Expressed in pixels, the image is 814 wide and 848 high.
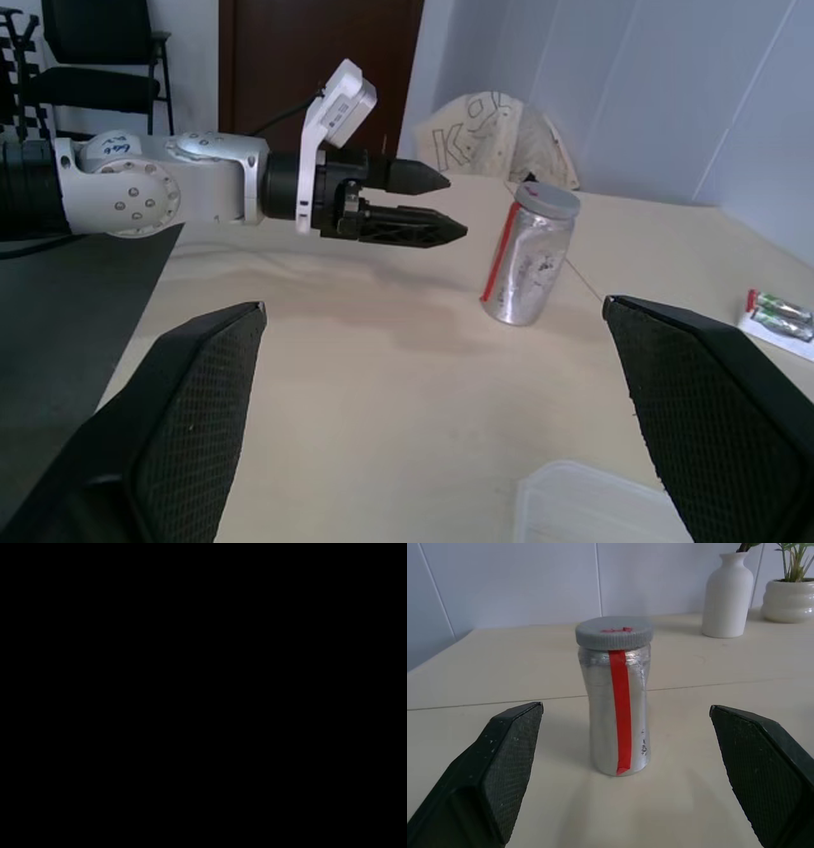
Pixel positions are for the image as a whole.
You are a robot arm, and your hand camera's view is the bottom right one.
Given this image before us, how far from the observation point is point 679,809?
0.489 feet

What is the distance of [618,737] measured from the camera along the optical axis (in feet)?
0.540

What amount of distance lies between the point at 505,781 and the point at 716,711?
0.077 metres

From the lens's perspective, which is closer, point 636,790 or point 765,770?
point 765,770

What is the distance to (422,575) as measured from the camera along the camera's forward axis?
609 mm

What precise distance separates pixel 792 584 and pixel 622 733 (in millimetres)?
539

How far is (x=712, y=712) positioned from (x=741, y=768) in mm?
27

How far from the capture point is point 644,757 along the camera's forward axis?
0.179m

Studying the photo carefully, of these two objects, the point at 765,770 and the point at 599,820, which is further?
the point at 599,820

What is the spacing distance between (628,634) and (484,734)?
0.298 feet

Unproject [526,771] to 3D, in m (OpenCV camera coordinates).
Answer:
(-0.027, 0.024, 0.081)

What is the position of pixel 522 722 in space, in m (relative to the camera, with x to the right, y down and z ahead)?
(-0.029, 0.008, 0.082)

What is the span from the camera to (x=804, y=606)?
1.619 feet

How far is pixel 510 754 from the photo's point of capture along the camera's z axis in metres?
0.070

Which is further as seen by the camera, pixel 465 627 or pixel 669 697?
pixel 465 627

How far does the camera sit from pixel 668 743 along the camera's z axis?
0.657 feet

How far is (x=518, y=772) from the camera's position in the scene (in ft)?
0.244

